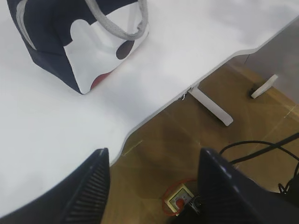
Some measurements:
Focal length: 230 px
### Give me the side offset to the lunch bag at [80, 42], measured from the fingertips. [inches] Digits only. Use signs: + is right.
-4.6

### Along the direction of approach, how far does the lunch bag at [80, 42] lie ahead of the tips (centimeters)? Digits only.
28.5

